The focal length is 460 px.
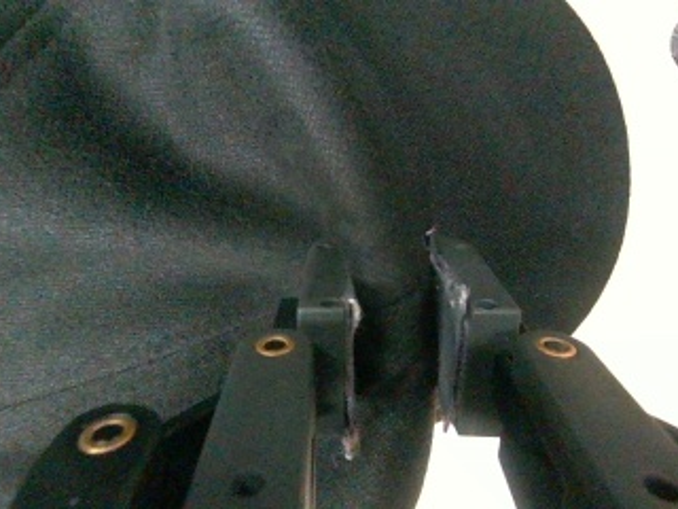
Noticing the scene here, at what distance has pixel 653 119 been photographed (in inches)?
11.82

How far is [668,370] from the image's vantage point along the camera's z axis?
0.306 m

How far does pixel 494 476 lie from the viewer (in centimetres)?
33.1

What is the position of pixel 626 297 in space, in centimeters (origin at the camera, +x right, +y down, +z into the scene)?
(19.5, 3.0, 31.0)

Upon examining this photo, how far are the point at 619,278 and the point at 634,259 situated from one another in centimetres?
1.6

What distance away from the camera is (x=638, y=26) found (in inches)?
11.81

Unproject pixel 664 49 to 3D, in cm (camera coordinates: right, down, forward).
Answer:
(21.3, -13.4, 29.7)

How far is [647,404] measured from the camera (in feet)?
1.017

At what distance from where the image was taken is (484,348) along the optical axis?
0.258 feet

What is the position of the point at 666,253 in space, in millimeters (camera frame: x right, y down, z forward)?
(218, -1, 302)

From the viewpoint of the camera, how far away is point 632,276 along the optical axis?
0.308m

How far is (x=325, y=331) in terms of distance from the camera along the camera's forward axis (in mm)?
80

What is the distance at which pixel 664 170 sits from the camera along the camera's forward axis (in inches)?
11.82
